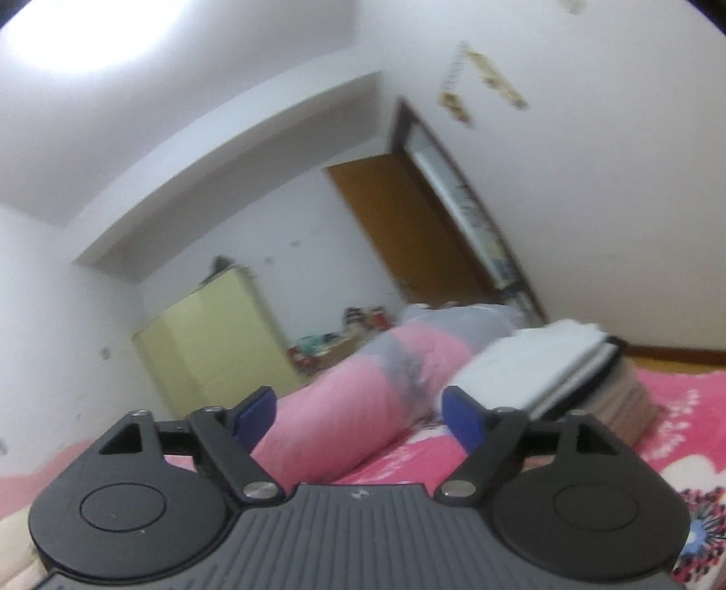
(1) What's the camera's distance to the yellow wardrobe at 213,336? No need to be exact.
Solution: Around 2.3 m.
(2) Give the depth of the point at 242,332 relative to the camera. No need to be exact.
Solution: Around 2.3 m.
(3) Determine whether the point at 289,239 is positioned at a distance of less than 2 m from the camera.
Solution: No.
